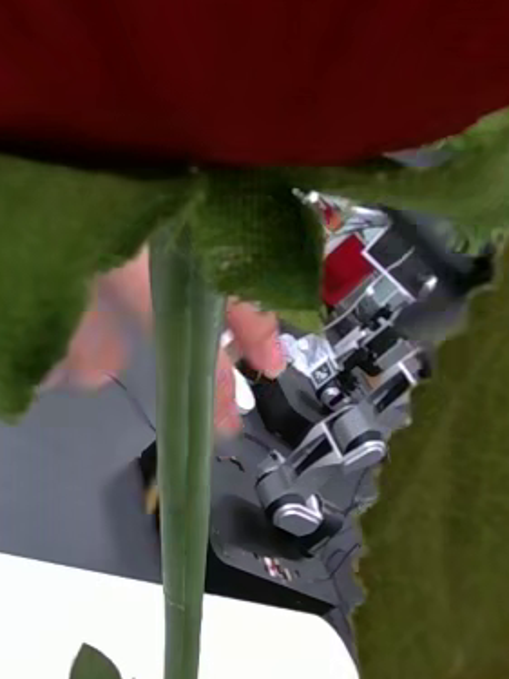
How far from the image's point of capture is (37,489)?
77.07 inches

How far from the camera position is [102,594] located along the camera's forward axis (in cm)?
65.3

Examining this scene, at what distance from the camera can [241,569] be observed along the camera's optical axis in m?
2.109

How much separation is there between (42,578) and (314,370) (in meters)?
4.178

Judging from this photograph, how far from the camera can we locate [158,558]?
217.9 centimetres

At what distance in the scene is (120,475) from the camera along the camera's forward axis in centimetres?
236.9

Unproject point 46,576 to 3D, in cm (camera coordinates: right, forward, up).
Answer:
(-18.8, 60.9, -21.5)

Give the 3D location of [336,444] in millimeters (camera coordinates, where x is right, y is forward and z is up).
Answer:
(266, 2357, -350)

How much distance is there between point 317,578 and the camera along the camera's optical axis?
252.4 cm

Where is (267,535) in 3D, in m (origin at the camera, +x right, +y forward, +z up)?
(0.046, 2.448, -0.688)

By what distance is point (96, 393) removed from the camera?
266.3 cm

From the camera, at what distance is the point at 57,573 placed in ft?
2.046

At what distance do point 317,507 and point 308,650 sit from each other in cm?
166.3

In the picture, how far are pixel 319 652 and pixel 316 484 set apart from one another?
1630 millimetres

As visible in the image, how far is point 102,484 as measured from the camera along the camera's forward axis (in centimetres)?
223.4

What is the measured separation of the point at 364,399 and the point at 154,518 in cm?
81.4
